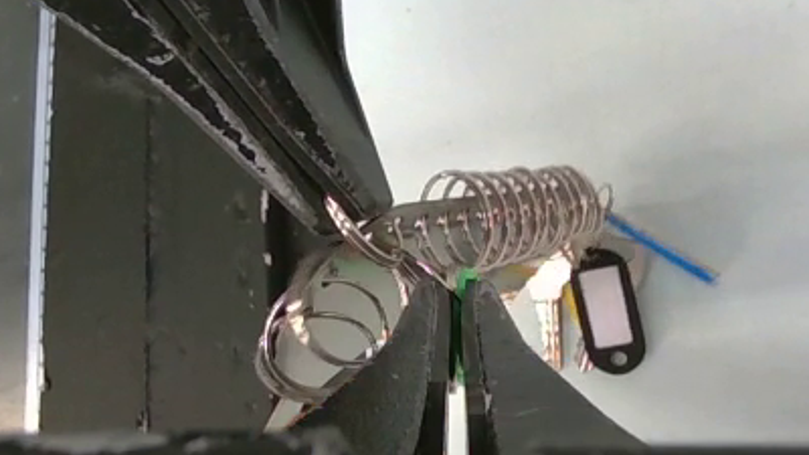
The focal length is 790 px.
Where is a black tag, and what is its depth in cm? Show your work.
Pixel: (603, 282)
Edge pixels: (580, 317), (635, 305)
Apparent span = √((635 - 580)² + (317 - 305)²) = 56 px
True span ≈ 2.1 cm
Depth = focal length × true span / apparent span = 790 × 2.1 / 56 = 29.6 cm
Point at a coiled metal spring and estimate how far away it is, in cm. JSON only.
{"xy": [472, 221], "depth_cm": 17.5}
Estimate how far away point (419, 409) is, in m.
0.085
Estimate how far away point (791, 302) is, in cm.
28.5
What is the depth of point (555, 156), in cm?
32.3
